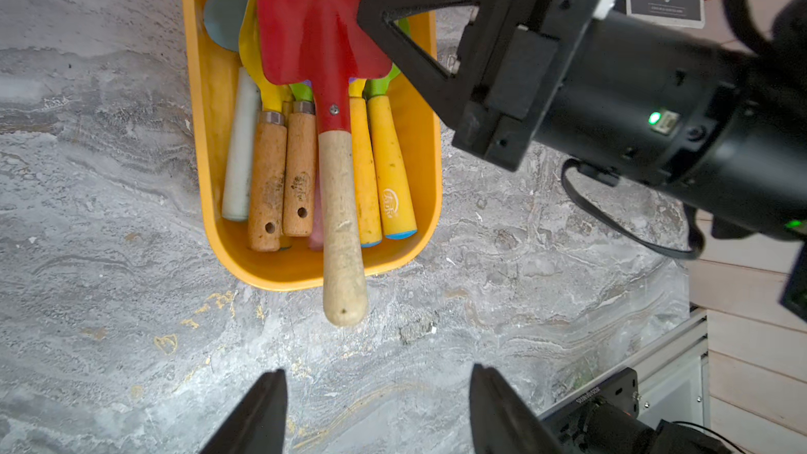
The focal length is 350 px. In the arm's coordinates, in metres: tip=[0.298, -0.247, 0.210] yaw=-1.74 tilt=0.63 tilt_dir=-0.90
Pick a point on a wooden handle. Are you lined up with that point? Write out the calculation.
Wooden handle: at (344, 287)
Spot straight below the gripper: (278, 265)
Error right in the image ~ 0.014 m
Error up in the image ~ 0.006 m (as if seen from straight overhead; perspective puts the point's pixel below the landing spot)
Image right, in the arm's axes = (cos(yaw), sin(yaw)) = (cos(-1.74), sin(-1.74)) = (-0.168, -0.986)
Image up, in the arm's axes = (-sin(yaw), cos(yaw)) = (0.986, -0.168)
Move = error right * image right + error up * image up = 0.014 * (-0.168, -0.986) + 0.006 * (0.986, -0.168) = (0.004, -0.015) m
Target = tip + move = (0.298, -0.247) + (0.004, -0.015) = (0.302, -0.262) m
Distance to move = sqrt(0.004**2 + (-0.015)**2) = 0.016 m
Lined up (within 0.02 m)? 0.016 < 0.02, so yes
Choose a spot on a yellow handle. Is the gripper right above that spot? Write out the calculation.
Yellow handle: at (392, 177)
Spot straight below the gripper: (278, 265)
Error right in the image ~ 0.081 m
Error up in the image ~ 0.054 m
Image right, in the arm's axes = (cos(yaw), sin(yaw)) = (cos(-1.74), sin(-1.74)) = (-0.168, -0.986)
Image up, in the arm's axes = (-sin(yaw), cos(yaw)) = (0.986, -0.168)
Move = error right * image right + error up * image up = 0.081 * (-0.168, -0.986) + 0.054 * (0.986, -0.168) = (0.040, -0.089) m
Target = tip + move = (0.298, -0.247) + (0.040, -0.089) = (0.338, -0.336) m
Distance to move = sqrt(0.040**2 + (-0.089)**2) = 0.098 m
Lined up (within 0.02 m)? 0.098 >= 0.02, so no
